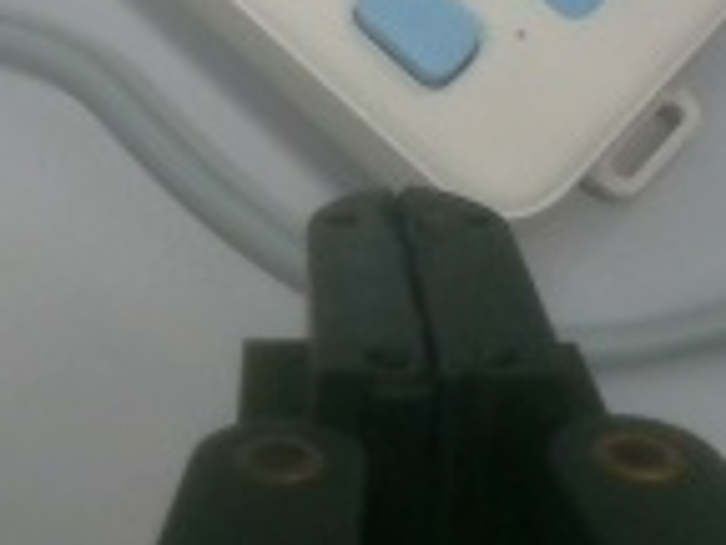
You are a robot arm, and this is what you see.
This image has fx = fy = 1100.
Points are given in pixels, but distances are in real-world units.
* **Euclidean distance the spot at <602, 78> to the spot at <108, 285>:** 8.6 centimeters
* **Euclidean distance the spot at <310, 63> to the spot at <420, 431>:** 8.8 centimeters
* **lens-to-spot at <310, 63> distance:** 16.0 centimeters
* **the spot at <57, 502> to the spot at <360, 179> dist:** 7.3 centimeters
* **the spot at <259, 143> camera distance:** 18.7 centimeters
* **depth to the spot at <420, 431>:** 8.4 centimeters
